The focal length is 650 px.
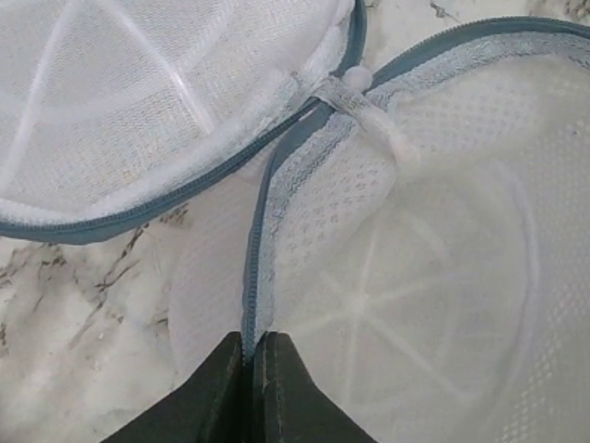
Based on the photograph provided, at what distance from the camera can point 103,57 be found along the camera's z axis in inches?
7.32

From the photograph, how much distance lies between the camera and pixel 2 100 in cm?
18.8

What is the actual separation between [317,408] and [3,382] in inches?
7.32

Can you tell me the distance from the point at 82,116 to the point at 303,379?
0.109 meters

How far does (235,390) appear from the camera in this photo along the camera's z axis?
10.6 cm

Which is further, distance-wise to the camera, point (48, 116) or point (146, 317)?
point (146, 317)

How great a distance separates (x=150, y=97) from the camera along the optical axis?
178mm

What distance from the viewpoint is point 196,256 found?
0.259 metres

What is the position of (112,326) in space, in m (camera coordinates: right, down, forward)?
(-0.072, 0.041, 0.250)

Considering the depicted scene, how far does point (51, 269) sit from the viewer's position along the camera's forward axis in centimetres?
24.4

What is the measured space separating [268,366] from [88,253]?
15.4cm

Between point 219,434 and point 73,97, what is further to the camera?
point 73,97

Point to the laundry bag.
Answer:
(526, 274)

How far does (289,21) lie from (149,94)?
4.4 centimetres

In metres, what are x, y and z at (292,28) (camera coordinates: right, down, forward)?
(-0.001, -0.053, 0.183)

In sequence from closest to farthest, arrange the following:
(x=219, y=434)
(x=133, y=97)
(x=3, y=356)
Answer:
(x=219, y=434) → (x=133, y=97) → (x=3, y=356)

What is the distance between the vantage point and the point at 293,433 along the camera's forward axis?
0.275 ft

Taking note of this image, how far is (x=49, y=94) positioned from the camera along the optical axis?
185mm
